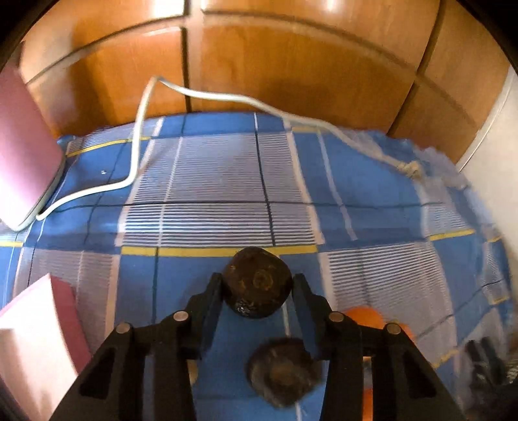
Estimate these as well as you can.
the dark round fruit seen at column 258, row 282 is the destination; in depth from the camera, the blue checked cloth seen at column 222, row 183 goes closer
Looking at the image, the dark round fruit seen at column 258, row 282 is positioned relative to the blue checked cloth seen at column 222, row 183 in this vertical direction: down.
